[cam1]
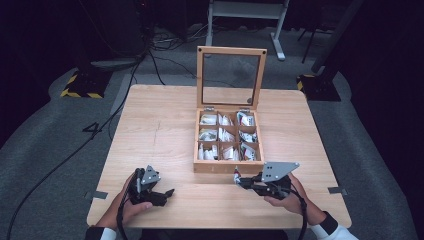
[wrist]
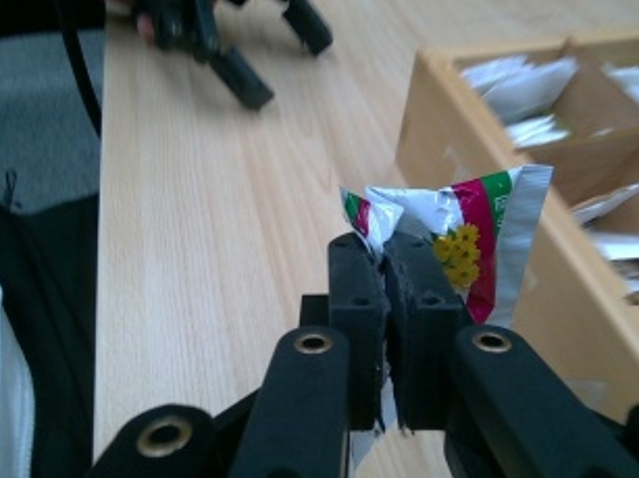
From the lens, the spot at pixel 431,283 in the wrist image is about three inches away.
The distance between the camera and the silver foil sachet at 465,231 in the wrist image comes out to four inches.
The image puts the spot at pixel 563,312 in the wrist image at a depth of six inches.
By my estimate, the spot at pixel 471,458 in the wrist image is three inches from the camera.
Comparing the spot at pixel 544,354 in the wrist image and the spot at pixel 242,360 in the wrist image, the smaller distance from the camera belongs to the spot at pixel 544,354 in the wrist image.
